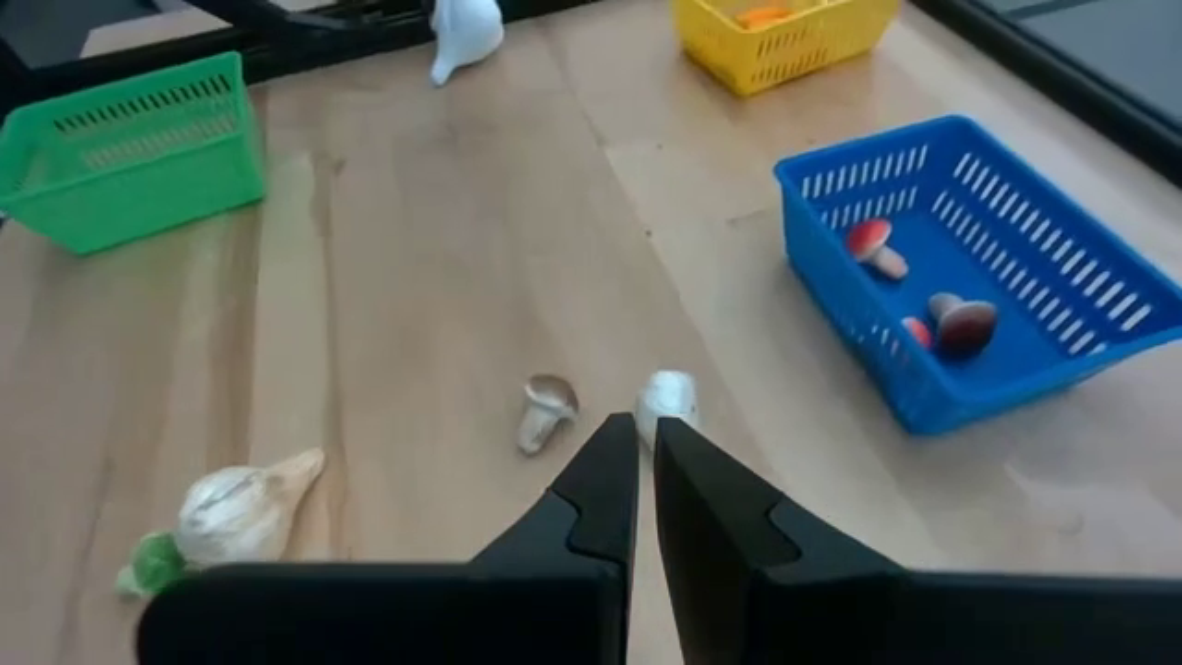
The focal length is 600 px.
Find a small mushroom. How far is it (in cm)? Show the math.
Position in the image: (551, 396)
Edges: (546, 442), (554, 376)
Size in pixels = √((554 - 546)² + (442 - 376)²) = 66 px
Actual size ≈ 3.1 cm
Depth = focal length · actual size / size in pixels = 600 · 3.1 / 66 = 28.2 cm
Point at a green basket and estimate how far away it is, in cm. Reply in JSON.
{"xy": [100, 141], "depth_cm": 43.2}
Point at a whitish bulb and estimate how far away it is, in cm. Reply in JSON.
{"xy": [667, 398], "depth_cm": 25.9}
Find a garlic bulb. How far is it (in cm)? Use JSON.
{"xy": [241, 507], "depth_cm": 23.3}
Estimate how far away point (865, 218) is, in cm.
34.1
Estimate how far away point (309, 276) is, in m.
0.366
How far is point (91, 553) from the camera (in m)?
0.270
